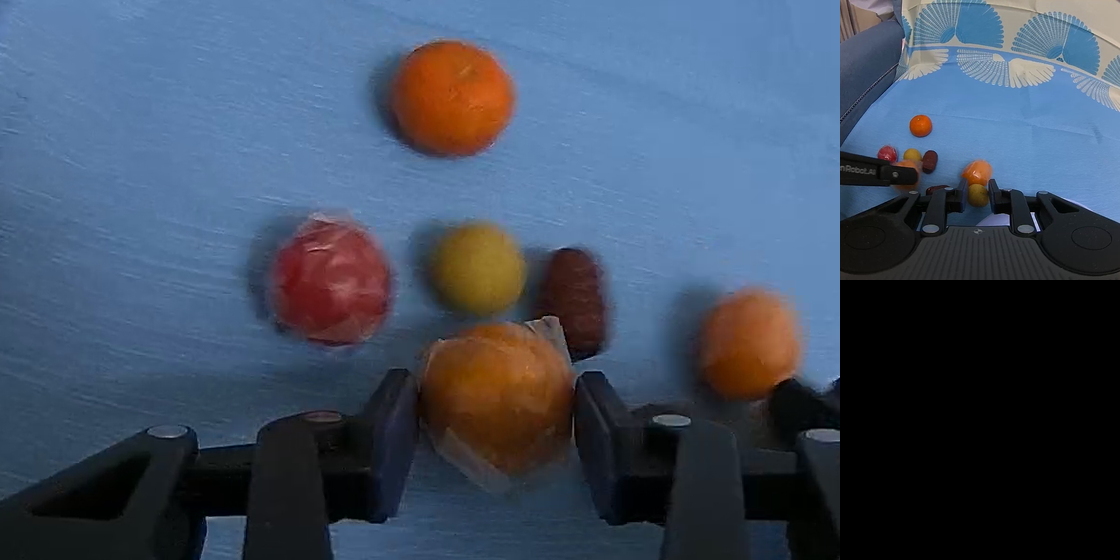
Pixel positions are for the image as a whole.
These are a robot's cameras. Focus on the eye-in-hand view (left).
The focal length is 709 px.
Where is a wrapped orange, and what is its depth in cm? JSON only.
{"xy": [498, 400], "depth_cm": 13.7}
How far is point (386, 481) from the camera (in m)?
0.102
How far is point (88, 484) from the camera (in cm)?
7.5
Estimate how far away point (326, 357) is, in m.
0.182
